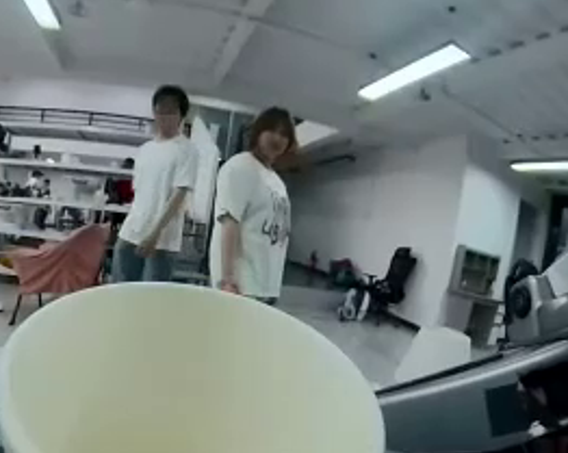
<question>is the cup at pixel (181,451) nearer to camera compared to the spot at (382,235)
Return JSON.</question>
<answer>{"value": true}</answer>
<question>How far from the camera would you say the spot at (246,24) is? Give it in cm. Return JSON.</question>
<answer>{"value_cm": 279}</answer>
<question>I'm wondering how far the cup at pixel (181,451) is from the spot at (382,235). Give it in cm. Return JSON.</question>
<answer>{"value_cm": 545}</answer>
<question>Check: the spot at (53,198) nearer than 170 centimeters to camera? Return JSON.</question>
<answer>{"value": false}</answer>
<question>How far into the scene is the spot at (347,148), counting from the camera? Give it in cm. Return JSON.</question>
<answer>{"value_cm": 590}</answer>
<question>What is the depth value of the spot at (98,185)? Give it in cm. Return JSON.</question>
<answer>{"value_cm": 319}</answer>
